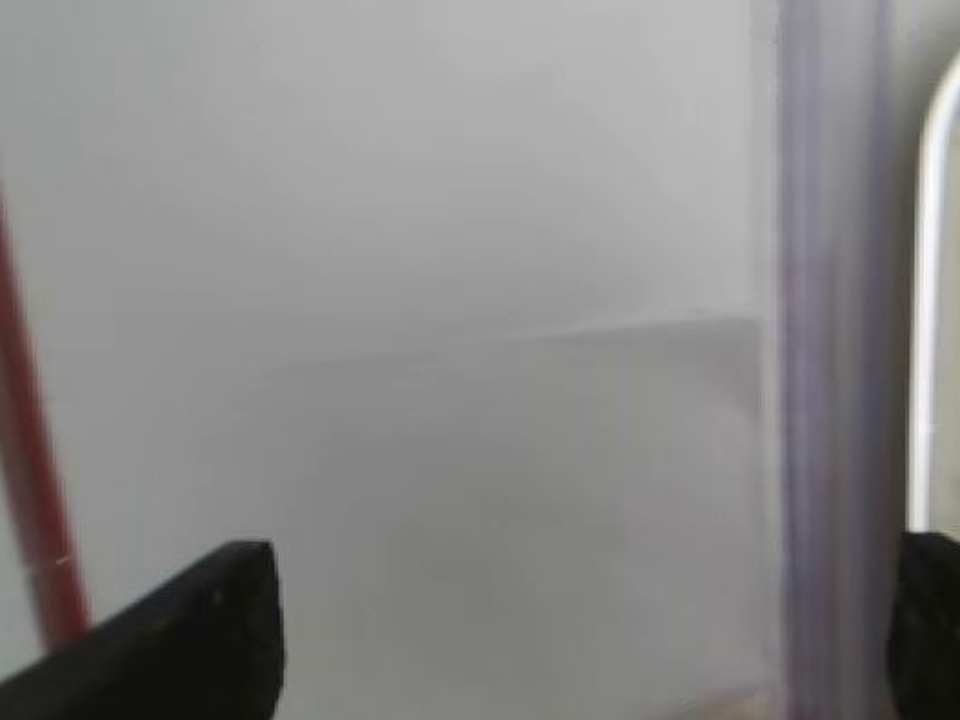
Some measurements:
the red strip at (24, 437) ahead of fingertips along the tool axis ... 0.07 m
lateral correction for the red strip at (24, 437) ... Left
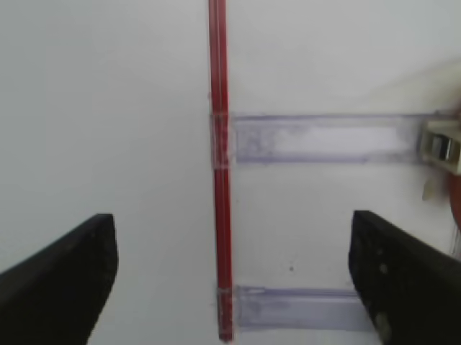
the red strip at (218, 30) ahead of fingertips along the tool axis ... 0.13 m
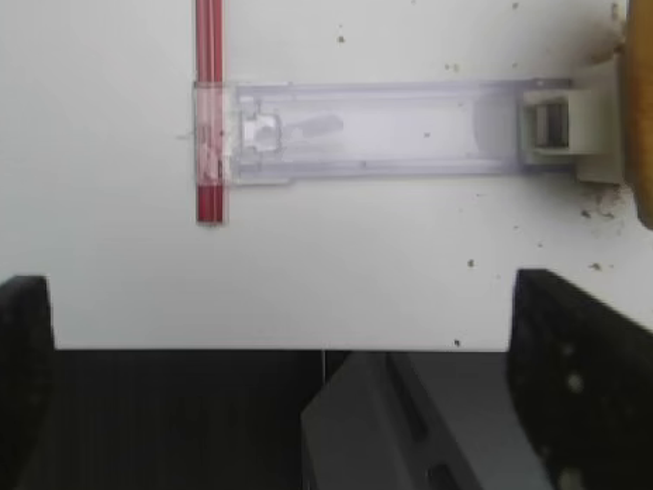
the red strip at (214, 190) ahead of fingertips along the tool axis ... 0.14 m
